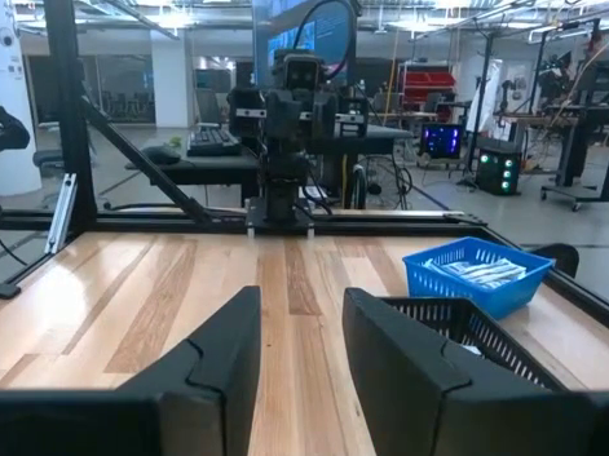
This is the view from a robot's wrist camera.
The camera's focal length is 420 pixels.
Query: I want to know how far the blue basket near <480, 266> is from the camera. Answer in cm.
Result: ~54.1 cm
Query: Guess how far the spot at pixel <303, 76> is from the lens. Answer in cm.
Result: ~58.6 cm
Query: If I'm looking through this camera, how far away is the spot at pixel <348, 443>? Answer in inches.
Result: ~12.1 in
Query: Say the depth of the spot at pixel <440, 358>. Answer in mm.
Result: ~70 mm
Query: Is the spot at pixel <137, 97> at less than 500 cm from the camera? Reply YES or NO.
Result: YES
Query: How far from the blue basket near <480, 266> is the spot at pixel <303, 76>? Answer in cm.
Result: ~34.1 cm
